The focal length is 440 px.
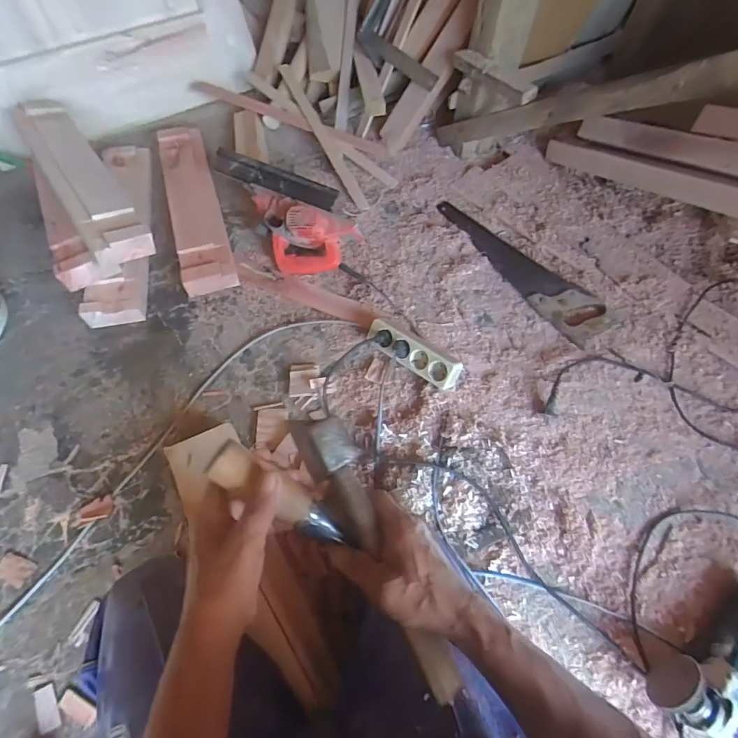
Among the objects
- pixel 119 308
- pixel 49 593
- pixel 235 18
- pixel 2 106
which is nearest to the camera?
pixel 49 593

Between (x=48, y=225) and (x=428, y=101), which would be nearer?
(x=48, y=225)

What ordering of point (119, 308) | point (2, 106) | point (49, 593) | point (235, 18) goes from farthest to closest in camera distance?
point (235, 18) > point (2, 106) > point (119, 308) > point (49, 593)

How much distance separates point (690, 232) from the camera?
1.04 m

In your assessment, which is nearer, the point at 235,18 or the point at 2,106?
the point at 2,106

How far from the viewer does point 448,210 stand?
112.8 cm

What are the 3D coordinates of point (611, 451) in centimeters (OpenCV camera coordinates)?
(45.8, 15.7, 82.9)

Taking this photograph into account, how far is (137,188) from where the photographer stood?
111.6 cm

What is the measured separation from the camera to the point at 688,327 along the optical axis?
3.012 ft

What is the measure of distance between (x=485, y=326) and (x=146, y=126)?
1.10 metres

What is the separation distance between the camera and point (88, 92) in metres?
1.16

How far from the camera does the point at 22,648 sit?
65.6 cm

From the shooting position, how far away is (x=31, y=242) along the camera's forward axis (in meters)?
1.09

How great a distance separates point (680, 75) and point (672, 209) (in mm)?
422

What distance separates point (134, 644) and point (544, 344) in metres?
0.86

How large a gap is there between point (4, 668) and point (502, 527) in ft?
2.57

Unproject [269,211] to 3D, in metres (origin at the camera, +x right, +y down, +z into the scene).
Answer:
(-0.222, -0.351, 0.976)

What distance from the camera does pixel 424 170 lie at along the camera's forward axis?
1205 mm

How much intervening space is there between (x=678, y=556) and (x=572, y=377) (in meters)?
0.35

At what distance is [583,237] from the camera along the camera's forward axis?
1042 mm

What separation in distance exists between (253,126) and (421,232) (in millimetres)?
549

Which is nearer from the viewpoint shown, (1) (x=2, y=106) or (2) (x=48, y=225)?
(2) (x=48, y=225)

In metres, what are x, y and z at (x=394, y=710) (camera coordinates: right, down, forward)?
(0.025, 0.329, 0.423)
